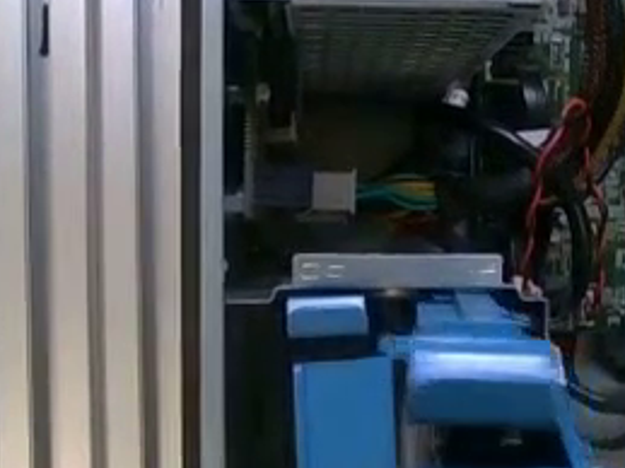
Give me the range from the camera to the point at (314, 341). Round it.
0.20 meters
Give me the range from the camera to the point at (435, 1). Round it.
0.19 meters
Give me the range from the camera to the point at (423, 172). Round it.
0.31 meters
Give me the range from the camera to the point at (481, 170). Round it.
0.29 meters
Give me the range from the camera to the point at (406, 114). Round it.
0.33 meters
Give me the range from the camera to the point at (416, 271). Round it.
0.20 meters
